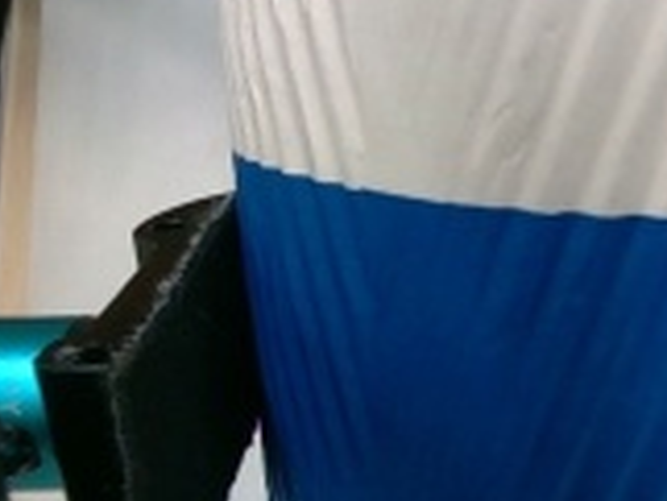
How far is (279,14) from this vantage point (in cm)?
7.0

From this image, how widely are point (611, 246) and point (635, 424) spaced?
0.55 inches

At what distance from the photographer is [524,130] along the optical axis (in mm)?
59

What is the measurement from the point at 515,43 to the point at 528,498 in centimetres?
3.4

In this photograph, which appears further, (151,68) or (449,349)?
(151,68)

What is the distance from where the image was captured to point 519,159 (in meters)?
0.060

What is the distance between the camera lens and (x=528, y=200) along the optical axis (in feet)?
0.199

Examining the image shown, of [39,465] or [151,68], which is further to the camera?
[151,68]

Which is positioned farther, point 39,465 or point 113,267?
point 113,267

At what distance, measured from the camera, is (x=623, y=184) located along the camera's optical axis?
0.059 metres

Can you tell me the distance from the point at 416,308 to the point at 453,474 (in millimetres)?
13

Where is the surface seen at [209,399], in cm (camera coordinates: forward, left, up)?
(8.8, 1.1, -1.4)

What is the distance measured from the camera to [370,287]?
0.068 m

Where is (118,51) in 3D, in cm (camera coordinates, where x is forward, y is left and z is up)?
(35.9, 7.8, 7.4)

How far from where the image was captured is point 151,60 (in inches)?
13.90

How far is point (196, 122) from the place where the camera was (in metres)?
0.327

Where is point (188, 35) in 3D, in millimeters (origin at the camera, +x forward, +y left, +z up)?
(361, 53, 81)

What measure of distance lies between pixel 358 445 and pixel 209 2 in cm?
32.4

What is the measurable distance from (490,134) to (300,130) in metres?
0.016

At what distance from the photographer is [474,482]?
0.221ft

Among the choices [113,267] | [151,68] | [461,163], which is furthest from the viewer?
[151,68]

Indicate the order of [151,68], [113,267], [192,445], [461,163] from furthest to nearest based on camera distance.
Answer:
[151,68] > [113,267] > [192,445] > [461,163]
